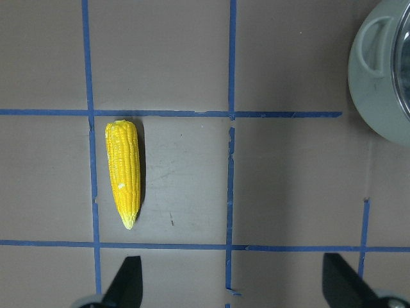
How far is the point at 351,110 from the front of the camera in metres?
0.491

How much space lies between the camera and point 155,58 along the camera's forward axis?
483mm

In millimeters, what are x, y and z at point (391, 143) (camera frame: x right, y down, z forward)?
(309, -16, 499)

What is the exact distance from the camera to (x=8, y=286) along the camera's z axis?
21.76 inches

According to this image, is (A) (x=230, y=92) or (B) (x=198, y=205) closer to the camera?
(A) (x=230, y=92)

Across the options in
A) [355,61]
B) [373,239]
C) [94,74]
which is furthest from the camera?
[373,239]

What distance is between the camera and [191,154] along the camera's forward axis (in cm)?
50.8

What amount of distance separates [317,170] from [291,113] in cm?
10.7

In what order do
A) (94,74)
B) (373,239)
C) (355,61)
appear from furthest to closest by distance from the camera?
(373,239)
(94,74)
(355,61)

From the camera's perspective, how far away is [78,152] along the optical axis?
0.511 meters

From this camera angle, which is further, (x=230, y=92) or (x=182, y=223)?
(x=182, y=223)

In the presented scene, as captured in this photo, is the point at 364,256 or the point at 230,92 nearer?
the point at 230,92

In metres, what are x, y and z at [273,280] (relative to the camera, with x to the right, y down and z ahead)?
(0.120, 0.232, 0.542)

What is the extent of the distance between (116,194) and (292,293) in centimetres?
36.4

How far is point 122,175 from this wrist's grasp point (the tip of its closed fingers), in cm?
35.2

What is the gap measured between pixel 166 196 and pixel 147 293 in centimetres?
19.0

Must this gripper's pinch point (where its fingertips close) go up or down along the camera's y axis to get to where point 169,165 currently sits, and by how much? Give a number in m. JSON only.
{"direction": "up", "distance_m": 0.037}

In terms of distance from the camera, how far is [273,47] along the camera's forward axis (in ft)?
1.565

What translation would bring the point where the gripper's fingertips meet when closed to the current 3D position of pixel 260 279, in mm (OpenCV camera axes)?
(84, 172, 381)

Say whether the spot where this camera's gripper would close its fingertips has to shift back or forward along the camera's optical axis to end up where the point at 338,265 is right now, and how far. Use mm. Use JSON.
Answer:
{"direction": "back", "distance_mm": 31}

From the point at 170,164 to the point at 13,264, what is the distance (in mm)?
352

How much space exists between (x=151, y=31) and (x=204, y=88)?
0.404 feet

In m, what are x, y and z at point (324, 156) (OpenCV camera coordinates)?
(0.199, 0.005, 0.504)

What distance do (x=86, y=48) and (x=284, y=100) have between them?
1.102 feet

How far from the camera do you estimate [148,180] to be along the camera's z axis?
51.7 centimetres

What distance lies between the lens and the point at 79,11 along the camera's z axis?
0.473m

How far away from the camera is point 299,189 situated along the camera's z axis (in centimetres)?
51.4
